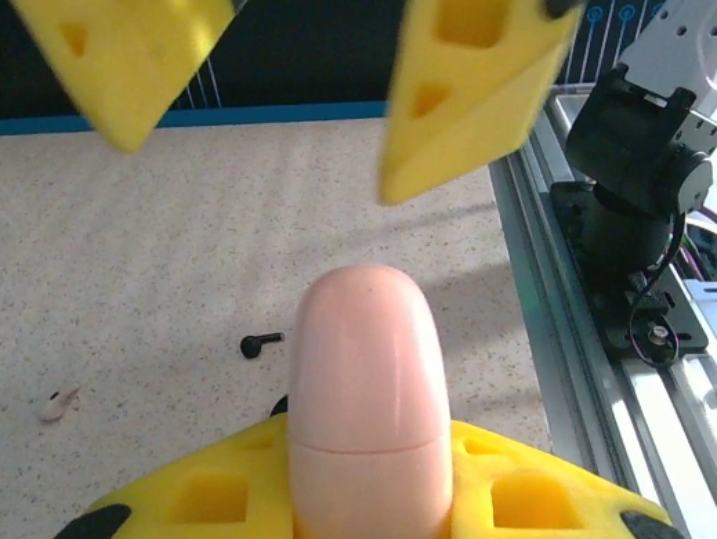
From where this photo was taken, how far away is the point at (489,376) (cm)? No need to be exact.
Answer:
I'd say 37cm.
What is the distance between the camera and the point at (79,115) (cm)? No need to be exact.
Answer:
About 73cm.
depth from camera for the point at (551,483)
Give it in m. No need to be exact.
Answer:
Approximately 0.07m.
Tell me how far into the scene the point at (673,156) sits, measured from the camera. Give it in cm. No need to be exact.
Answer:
Depth: 32cm.
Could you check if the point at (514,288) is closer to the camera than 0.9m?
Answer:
yes
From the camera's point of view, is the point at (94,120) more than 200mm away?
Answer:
no
